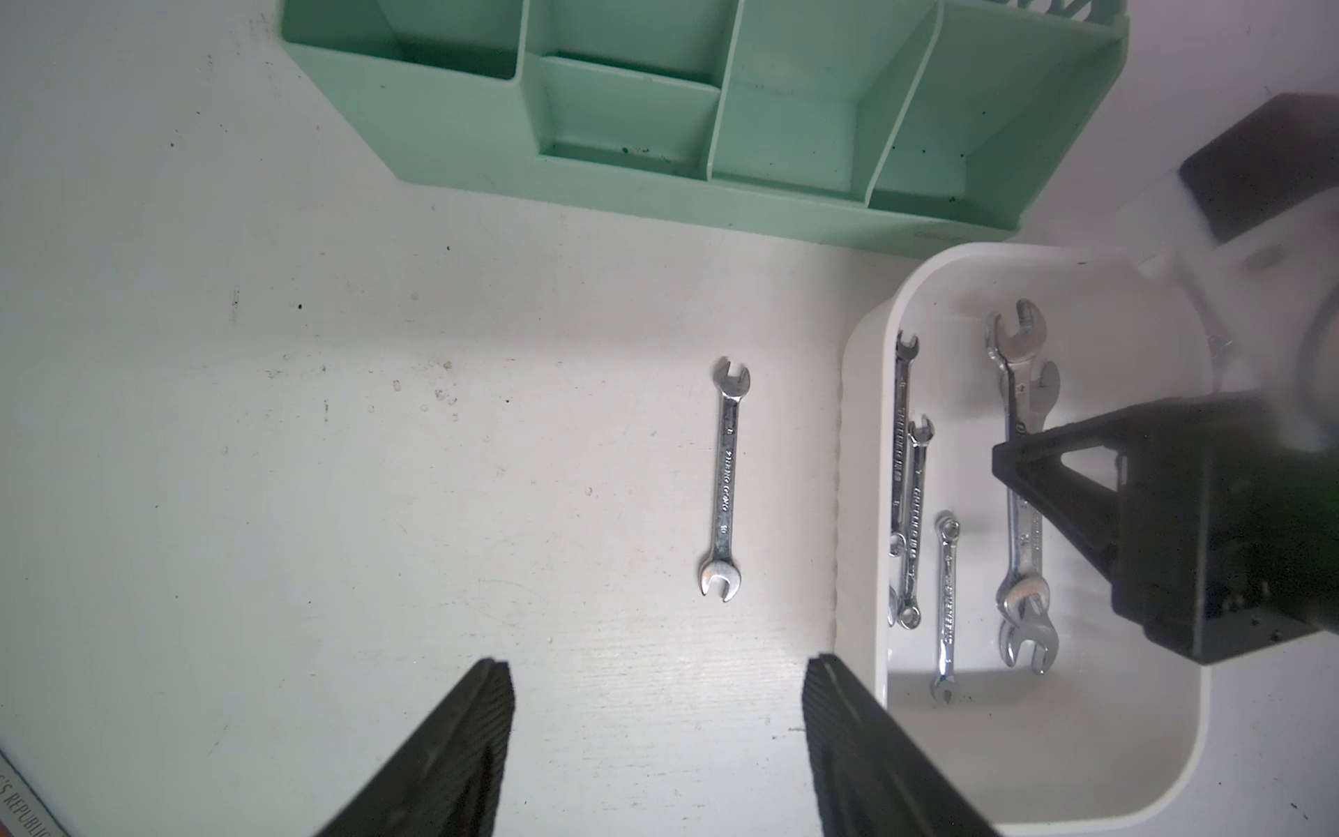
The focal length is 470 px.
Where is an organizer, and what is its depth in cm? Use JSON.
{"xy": [858, 123], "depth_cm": 24.6}
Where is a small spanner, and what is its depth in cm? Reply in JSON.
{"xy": [923, 431], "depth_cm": 27.2}
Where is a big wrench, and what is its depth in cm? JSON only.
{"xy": [909, 350], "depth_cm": 27.1}
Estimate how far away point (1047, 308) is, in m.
0.276
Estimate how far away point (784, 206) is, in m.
0.233
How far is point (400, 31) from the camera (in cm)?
23.2
